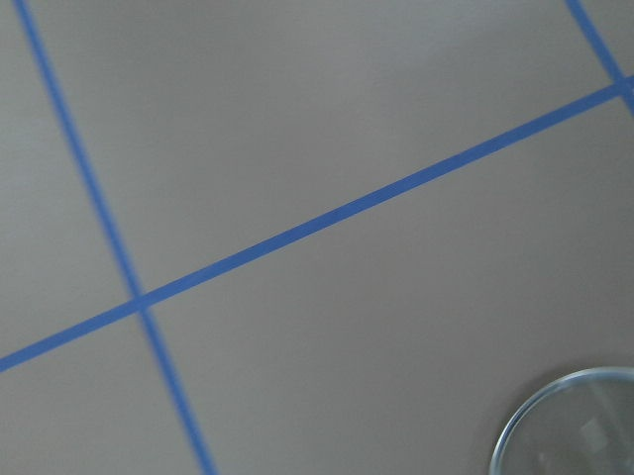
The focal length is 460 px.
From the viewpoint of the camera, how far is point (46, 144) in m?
0.375

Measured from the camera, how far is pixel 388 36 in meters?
0.363

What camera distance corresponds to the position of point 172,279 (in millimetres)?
356

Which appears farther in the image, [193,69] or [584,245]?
[193,69]

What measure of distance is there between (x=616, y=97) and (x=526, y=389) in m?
0.229

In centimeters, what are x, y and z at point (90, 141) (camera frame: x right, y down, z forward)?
(-18.3, -8.0, 37.2)

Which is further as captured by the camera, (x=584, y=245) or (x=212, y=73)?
(x=212, y=73)

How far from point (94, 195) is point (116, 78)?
9.8cm

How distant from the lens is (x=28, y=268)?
36.5cm

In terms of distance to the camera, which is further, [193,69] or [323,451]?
[193,69]

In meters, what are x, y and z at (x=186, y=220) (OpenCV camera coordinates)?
(-0.102, -0.015, 0.360)

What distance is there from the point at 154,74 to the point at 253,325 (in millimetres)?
218

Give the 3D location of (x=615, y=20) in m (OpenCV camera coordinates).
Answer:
(0.230, -0.169, 0.351)

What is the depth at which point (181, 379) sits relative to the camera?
0.348m

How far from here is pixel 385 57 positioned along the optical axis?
36.1 centimetres

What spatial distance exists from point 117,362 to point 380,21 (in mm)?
337

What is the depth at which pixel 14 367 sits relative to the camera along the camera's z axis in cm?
35.8

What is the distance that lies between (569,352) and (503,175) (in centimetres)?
13.7

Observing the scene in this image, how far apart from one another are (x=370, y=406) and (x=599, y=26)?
33.8 cm

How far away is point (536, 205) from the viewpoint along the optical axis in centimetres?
34.1

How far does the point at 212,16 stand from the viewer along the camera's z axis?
0.376m
